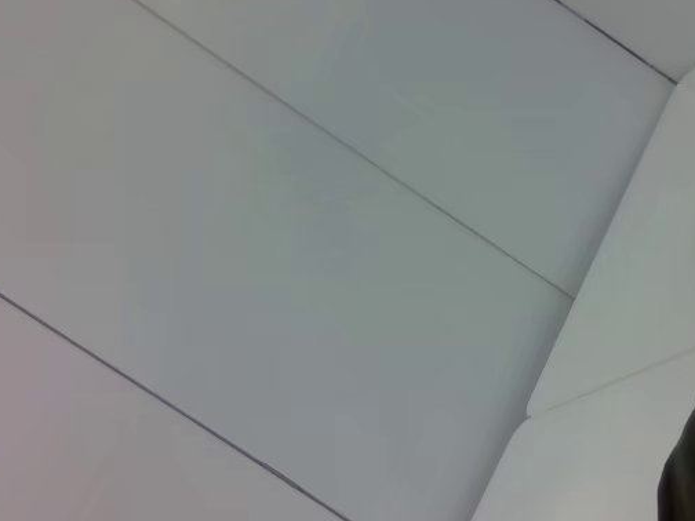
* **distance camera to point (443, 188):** 110.1 centimeters
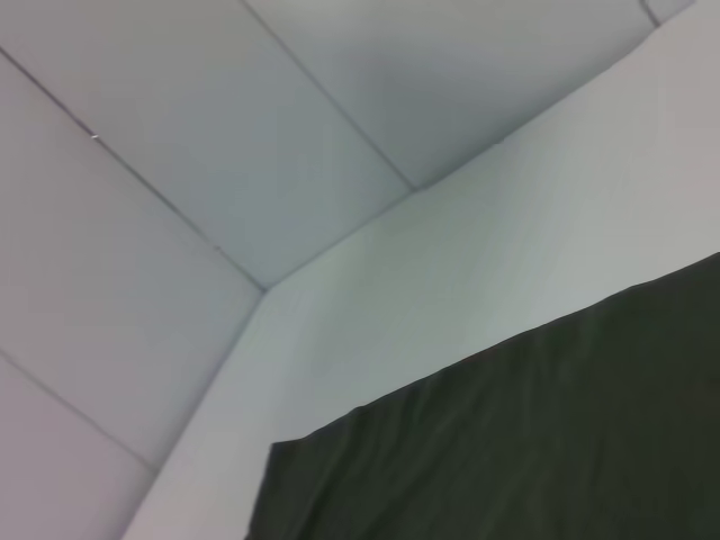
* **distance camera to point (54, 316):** 104.6 centimeters
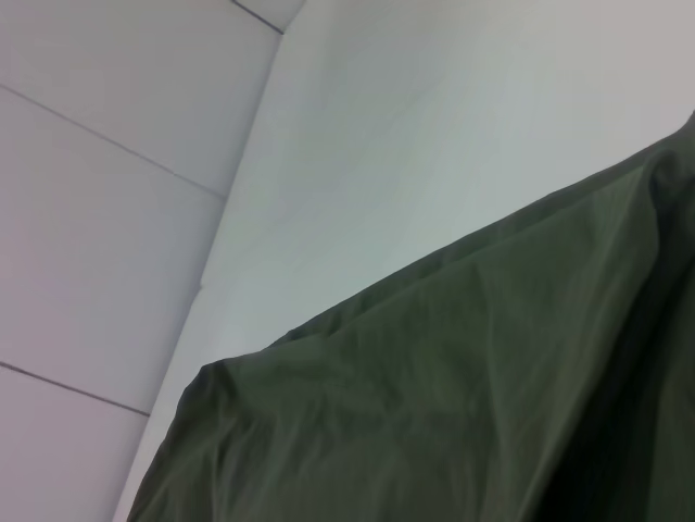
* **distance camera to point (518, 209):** 37.7 centimeters
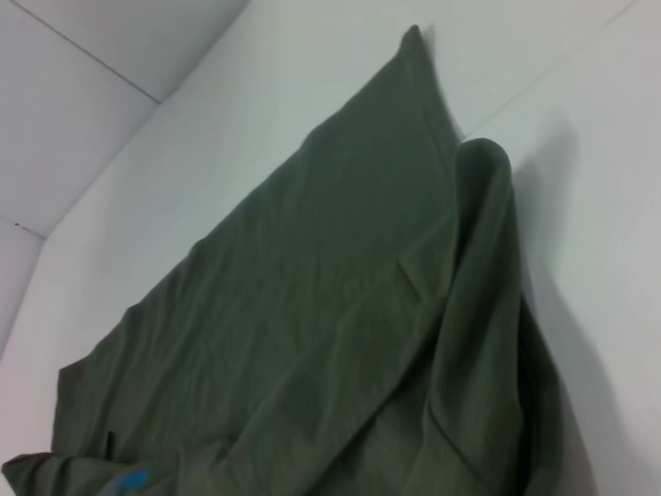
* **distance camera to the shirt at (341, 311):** 37.4 centimeters
